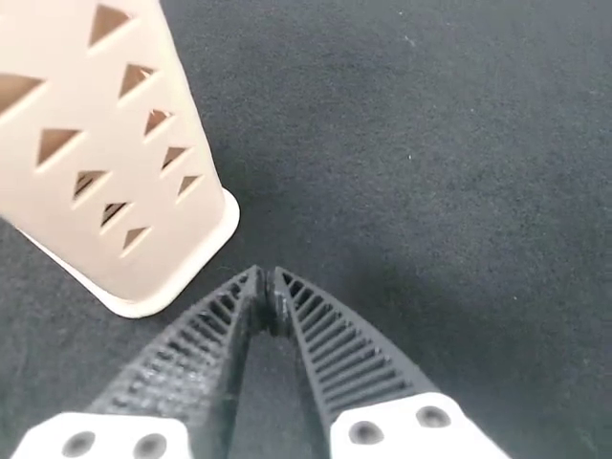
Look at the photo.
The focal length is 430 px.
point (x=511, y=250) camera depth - 18.1 cm
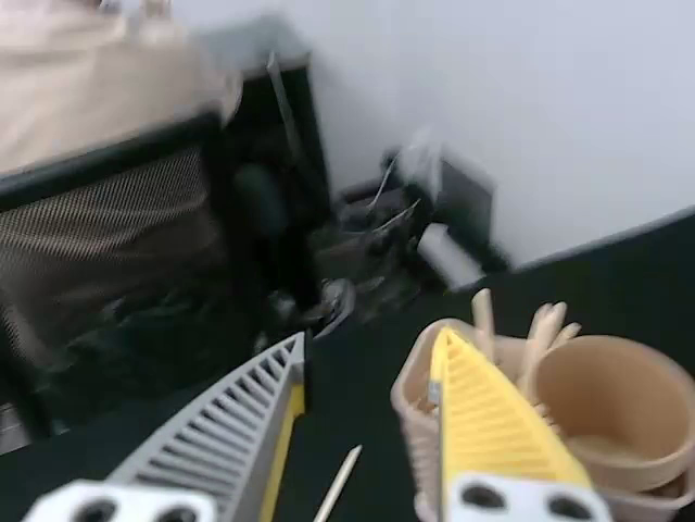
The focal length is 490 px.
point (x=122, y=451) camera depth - 47.3 cm
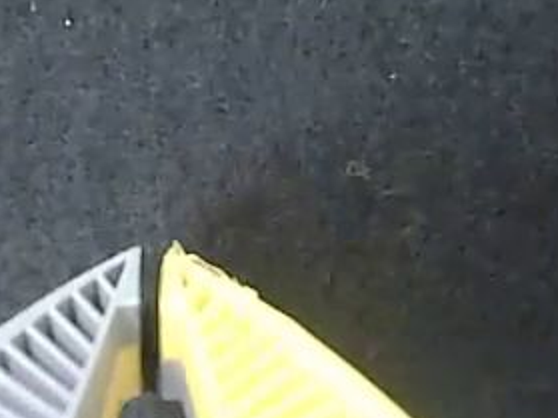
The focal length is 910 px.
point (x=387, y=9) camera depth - 13.9 cm
